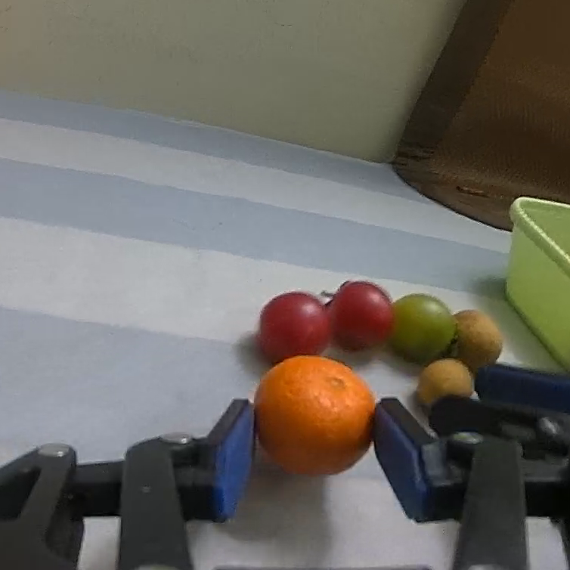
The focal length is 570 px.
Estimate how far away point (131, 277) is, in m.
0.23
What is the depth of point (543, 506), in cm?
9.5
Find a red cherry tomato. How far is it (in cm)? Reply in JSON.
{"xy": [293, 323], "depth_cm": 20.7}
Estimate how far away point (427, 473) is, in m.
0.11
